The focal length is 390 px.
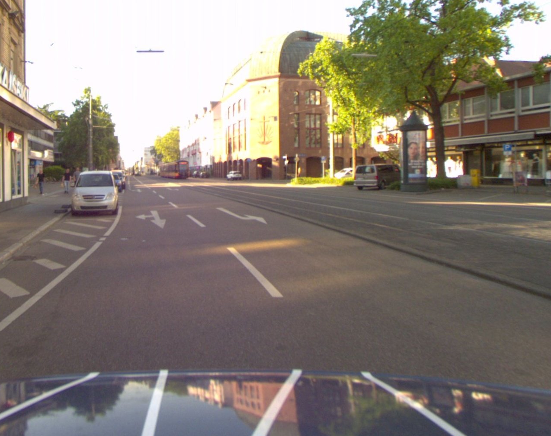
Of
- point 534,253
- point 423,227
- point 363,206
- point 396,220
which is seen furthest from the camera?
point 363,206

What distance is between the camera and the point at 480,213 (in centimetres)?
1693

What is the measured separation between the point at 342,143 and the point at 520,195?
135ft

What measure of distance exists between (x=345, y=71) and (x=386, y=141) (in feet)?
33.1

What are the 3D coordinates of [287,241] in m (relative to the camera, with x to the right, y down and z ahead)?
(0.16, 0.52, 9.39)

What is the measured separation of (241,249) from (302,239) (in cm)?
191

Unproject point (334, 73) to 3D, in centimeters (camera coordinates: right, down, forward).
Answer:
(510, -1352, 3870)

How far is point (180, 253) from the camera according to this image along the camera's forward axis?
7.76 meters

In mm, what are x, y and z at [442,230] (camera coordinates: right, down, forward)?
(3845, 229, 11335)

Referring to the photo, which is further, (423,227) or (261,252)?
(423,227)

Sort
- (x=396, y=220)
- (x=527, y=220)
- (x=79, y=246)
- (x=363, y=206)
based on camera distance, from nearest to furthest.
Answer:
(x=79, y=246) → (x=396, y=220) → (x=527, y=220) → (x=363, y=206)

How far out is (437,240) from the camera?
9.66 metres

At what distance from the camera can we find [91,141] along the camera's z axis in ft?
175

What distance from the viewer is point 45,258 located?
23.1ft

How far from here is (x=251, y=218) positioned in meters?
13.4

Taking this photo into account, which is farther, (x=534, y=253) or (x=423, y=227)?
(x=423, y=227)

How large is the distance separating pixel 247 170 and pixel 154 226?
57302 millimetres

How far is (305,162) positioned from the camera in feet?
212

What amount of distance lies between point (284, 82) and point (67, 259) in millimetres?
59162

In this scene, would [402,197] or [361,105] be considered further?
[361,105]

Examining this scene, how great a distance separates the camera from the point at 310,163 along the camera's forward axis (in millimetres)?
68331

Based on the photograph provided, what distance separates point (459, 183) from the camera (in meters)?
32.1

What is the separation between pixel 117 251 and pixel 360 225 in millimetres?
6734
